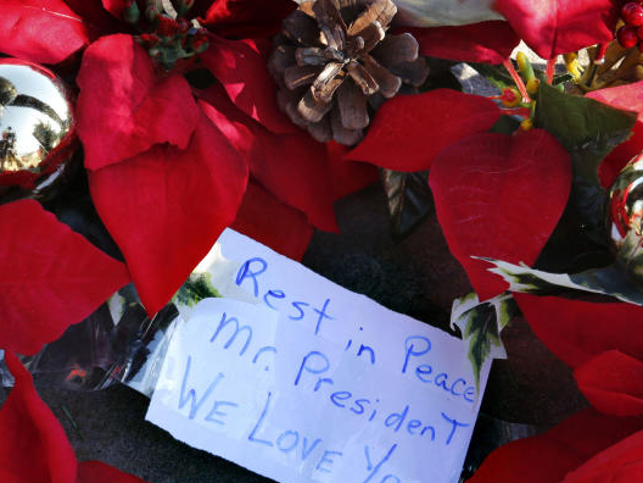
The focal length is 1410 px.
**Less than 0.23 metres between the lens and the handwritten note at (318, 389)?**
Nope.

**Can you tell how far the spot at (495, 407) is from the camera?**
0.595 metres, roughly.

